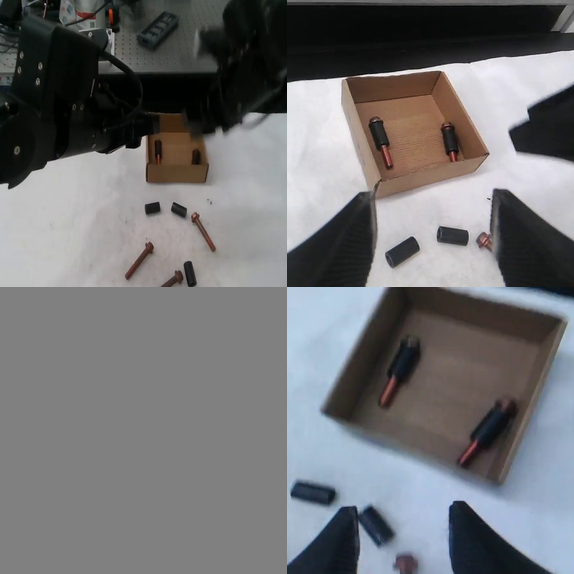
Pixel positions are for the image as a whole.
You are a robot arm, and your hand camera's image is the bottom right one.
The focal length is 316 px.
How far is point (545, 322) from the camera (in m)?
0.236
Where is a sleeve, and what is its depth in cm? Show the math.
Location: (376, 525)
Opposite edges: (363, 511), (388, 542)
Size in pixels = sqrt((388 - 363)^2 + (542 - 511)^2) = 40 px
Actual size ≈ 2.9 cm
Distance = focal length * actual size / size in pixels = 316 * 2.9 / 40 = 22.9 cm
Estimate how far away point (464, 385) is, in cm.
26.4
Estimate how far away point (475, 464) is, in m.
0.251
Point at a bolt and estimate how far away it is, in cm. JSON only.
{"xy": [407, 571], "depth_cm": 23.6}
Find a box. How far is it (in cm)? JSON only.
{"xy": [359, 358], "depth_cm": 25.5}
